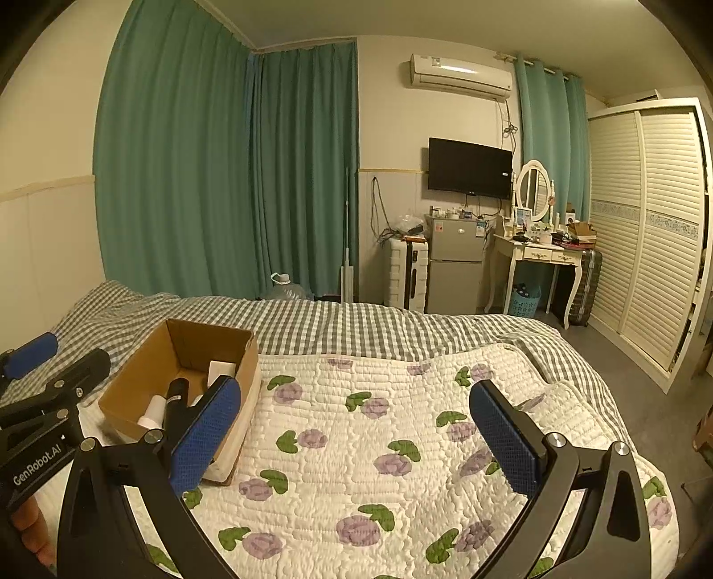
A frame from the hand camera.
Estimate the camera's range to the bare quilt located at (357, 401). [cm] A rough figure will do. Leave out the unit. 42
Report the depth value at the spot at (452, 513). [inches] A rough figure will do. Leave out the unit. 9
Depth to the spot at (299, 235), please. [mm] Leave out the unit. 2293
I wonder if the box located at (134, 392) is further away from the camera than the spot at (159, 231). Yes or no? no
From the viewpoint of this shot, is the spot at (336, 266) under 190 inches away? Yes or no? yes
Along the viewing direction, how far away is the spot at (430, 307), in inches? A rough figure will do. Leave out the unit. 78
